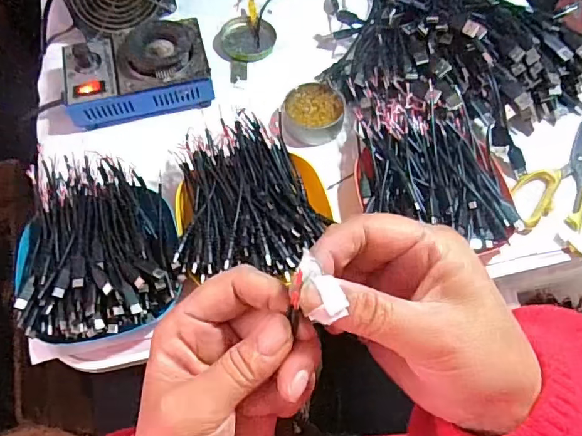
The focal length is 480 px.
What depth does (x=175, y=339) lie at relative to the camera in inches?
8.86

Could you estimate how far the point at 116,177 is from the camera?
0.446m

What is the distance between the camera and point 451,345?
19.9 cm

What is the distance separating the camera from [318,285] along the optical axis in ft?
0.661

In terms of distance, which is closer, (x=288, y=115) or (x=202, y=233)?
(x=202, y=233)

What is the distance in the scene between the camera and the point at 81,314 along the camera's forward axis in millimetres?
369

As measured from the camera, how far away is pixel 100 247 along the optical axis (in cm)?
40.2

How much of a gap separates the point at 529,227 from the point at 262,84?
321 mm

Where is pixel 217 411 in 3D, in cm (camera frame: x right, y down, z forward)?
(-3.1, 8.2, 20.4)

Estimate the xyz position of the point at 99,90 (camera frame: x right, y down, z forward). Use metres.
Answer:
(-0.195, -0.130, 0.492)

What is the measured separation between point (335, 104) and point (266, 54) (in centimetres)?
12.2

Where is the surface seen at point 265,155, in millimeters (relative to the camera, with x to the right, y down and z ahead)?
(-24, -59, 453)

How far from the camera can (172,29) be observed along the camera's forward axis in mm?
505

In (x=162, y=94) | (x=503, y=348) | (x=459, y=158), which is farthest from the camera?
(x=162, y=94)

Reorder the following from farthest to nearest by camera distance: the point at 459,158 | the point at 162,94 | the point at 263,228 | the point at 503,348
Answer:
the point at 162,94, the point at 459,158, the point at 263,228, the point at 503,348

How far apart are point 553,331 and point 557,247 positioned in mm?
239

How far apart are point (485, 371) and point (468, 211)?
0.241 m

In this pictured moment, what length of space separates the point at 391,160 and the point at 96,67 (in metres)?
0.323

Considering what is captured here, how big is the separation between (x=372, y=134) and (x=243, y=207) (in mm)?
143

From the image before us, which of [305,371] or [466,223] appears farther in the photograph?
[466,223]

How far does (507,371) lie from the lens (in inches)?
8.20

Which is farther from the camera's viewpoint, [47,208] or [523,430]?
[47,208]

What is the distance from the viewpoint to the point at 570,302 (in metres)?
0.642
